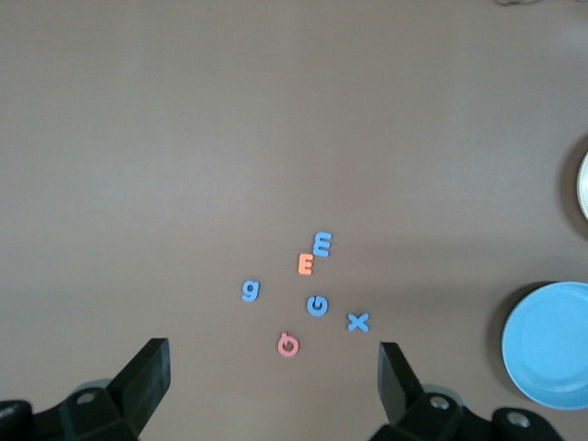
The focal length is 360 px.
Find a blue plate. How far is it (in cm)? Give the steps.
Location: (552, 344)
Endpoints: (544, 286), (544, 405)
Apparent span = 405 - 286 = 119 px
Physical span: about 18.7 cm
Distance from the camera = focal length * physical span / apparent span = 360 * 18.7 / 119 = 56.6 cm
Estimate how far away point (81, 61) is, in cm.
56.6
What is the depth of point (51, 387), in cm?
58.7
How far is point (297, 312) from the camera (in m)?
0.574
